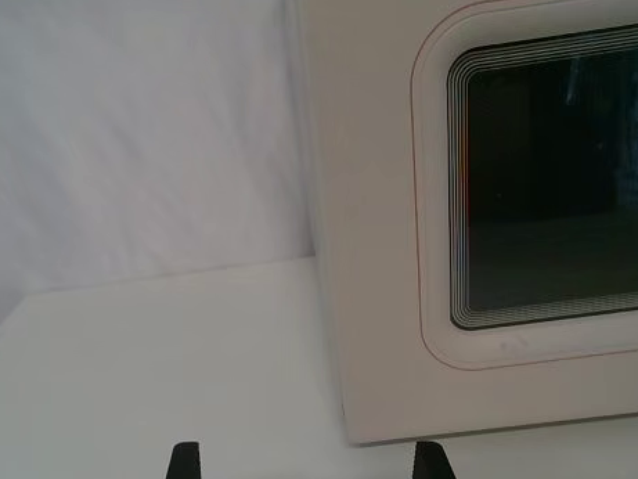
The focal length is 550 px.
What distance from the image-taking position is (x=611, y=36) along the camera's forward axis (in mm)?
216

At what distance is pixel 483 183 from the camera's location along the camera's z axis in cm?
23.4

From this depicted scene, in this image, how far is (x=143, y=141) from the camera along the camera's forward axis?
49.6 cm

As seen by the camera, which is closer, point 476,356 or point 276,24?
point 476,356

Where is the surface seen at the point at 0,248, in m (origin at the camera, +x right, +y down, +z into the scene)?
(-0.314, 0.008, 0.518)

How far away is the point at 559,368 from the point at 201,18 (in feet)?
1.244

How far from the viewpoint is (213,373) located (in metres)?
0.386

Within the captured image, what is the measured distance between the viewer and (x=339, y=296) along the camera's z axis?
0.246 metres

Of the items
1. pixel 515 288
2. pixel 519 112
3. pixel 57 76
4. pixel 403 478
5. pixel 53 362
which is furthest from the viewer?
pixel 57 76

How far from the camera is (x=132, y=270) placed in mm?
543

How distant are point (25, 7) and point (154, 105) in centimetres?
12.6

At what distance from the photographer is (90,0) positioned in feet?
1.462

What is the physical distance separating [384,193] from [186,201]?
333 millimetres

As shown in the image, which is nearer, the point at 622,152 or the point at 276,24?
the point at 622,152

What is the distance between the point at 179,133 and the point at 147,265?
0.138 meters

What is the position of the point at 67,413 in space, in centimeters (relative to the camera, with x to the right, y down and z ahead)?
(-17.0, 11.8, 35.3)

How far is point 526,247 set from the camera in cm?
24.7

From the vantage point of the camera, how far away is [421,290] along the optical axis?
0.813 ft

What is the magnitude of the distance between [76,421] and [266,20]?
348 millimetres

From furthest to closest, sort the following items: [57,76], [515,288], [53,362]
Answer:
[57,76]
[53,362]
[515,288]

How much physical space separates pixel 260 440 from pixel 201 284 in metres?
0.232

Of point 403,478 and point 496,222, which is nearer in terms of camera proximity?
point 496,222

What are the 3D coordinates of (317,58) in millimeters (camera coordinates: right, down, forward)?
(-1, -66, 206)
